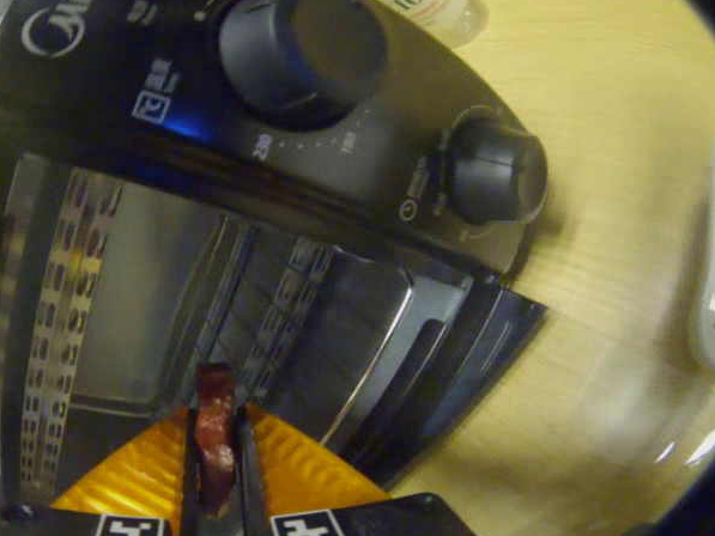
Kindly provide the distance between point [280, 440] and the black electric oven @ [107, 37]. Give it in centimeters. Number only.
13.0
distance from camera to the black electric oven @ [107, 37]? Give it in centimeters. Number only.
4.7
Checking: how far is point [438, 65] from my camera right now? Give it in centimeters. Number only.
9.5
